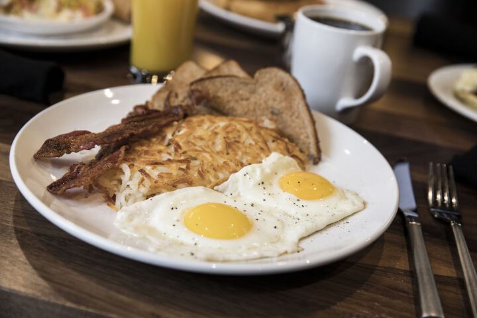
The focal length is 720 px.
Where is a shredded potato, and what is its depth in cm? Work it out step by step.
Position in the image: (193, 157)
Edges: (97, 185), (286, 139)
Span in pixels = √((286 − 97)² + (185 − 139)²) = 195 px
Physical span ≈ 13.9 cm
Depth = focal length × physical span ÷ span in pixels = 720 × 13.9 ÷ 195 = 51.3 cm
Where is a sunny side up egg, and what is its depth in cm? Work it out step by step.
Position in the image: (241, 214)
Edges: (116, 226), (358, 196)
Span in pixels = √((358 − 116)² + (226 − 196)²) = 244 px
Physical span ≈ 15.8 cm
Depth = focal length × physical span ÷ span in pixels = 720 × 15.8 ÷ 244 = 46.6 cm
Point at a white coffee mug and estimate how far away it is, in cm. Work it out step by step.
Position in the image: (339, 59)
Edges: (319, 5), (356, 114)
Span in pixels = √((356 − 319)² + (114 − 5)²) = 115 px
Physical span ≈ 10.4 cm
Depth = focal length × physical span ÷ span in pixels = 720 × 10.4 ÷ 115 = 65.1 cm
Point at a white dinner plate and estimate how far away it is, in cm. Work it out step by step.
Position in the image: (100, 217)
Edges: (10, 161), (394, 212)
Span in pixels = √((394 − 10)² + (212 − 161)²) = 387 px
Physical span ≈ 26.2 cm
Depth = focal length × physical span ÷ span in pixels = 720 × 26.2 ÷ 387 = 48.7 cm
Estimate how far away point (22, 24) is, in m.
0.681
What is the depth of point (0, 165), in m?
0.510
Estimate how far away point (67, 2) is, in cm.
74.5
